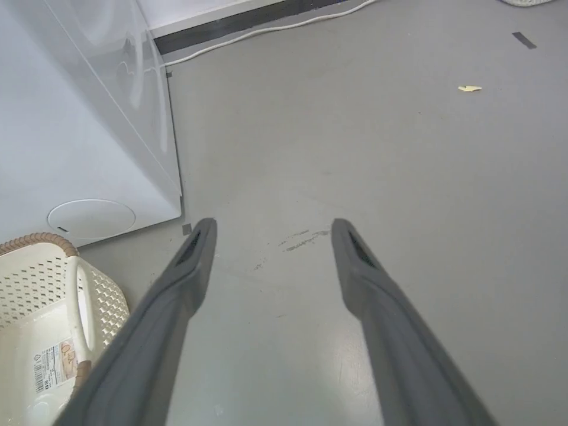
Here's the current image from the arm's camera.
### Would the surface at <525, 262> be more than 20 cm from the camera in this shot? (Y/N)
Y.

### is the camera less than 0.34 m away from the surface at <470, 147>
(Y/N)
N.

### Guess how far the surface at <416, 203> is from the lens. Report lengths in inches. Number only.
19.1

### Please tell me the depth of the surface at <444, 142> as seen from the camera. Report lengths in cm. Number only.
53.7

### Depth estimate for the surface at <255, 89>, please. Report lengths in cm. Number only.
64.5

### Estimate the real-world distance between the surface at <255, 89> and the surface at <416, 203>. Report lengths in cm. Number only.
41.6

